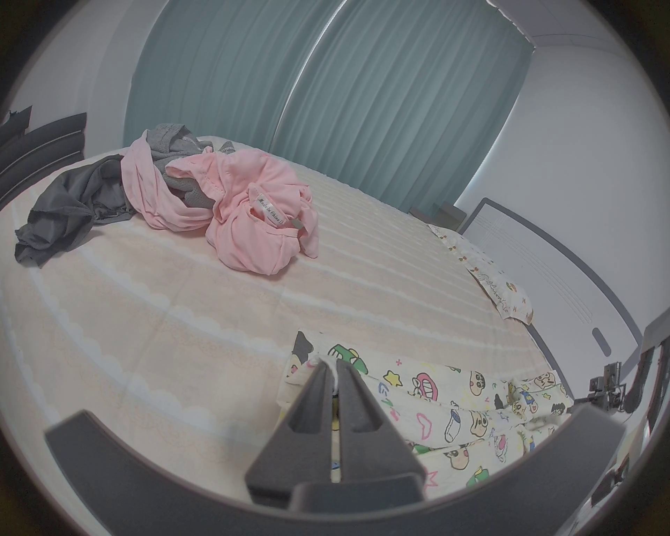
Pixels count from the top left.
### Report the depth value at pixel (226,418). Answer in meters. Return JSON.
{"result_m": 0.096}

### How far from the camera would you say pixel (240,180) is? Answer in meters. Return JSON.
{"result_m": 0.214}

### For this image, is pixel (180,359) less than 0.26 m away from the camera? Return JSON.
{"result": true}

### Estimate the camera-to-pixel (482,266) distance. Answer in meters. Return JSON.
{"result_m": 0.699}

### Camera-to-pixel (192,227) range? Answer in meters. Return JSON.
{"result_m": 0.205}

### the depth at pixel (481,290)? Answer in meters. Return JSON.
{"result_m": 0.624}

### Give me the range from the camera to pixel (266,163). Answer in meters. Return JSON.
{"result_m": 0.252}

